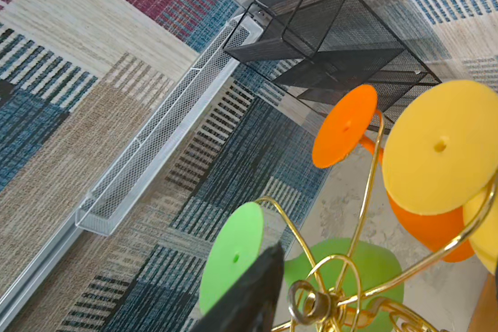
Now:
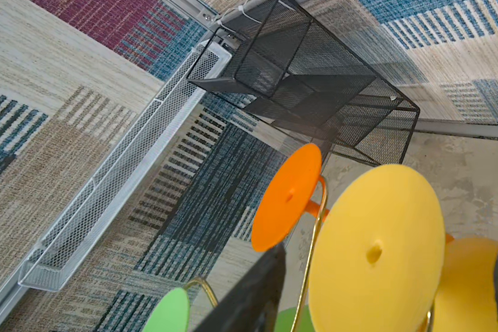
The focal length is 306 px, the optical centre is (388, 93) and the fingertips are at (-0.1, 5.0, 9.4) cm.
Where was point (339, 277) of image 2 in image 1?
[410, 163]
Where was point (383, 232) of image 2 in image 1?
[448, 131]
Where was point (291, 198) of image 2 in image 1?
[347, 129]
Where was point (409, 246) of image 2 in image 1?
[472, 139]
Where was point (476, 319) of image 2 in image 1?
out of view
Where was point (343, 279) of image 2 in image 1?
[414, 164]
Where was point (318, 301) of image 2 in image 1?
[393, 180]
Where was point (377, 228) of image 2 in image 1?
[442, 128]
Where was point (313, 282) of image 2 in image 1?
[388, 169]
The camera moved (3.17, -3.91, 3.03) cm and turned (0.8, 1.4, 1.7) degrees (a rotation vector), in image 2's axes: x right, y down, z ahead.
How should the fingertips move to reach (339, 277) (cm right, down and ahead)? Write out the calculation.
Match in image 1: (410, 163)
Lens distortion: small
With the camera's turn undone = (410, 163) rotated by (-0.8, -1.4, -1.7) degrees = (405, 167)
Shift in y = 167 - 277 = -110 px
Pixels from centre = 167 - 93 = 74 px
Depth = (focal length × move down - pixels from centre × move ahead) / shift = (306 × (-3.91) - 74 × 3.03) / (-110) = (-1196.46 - 224.22) / (-110) = -1420.68 / (-110) = 12.9 cm
Right of the camera ≈ -2.1 cm
Down from the camera ≈ 7.3 cm
Offset = (right, down, depth) - fingertips = (-2.1, 7.3, 12.9) - (-0.1, 5.0, 9.4) = (-2.0, 2.3, 3.5) cm
Is that point where the fingertips would close? no
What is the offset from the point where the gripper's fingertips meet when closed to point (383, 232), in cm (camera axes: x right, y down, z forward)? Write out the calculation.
Match in image 1: (448, 131)
Lens distortion: small
With the camera's turn undone = (448, 131) rotated by (-0.8, -1.4, -1.7) degrees = (442, 133)
Shift in y = 133 - 232 = -99 px
Pixels from centre = 133 - 93 = 40 px
Depth = (focal length × move down - pixels from centre × move ahead) / shift = (306 × (-3.91) - 40 × 3.03) / (-99) = (-1196.46 - 121.2) / (-99) = -1317.66 / (-99) = 13.3 cm
Right of the camera ≈ -0.2 cm
Down from the camera ≈ 5.7 cm
Offset = (right, down, depth) - fingertips = (-0.2, 5.7, 13.3) - (-0.1, 5.0, 9.4) = (-0.1, 0.7, 3.9) cm
Is that point where the fingertips would close? no
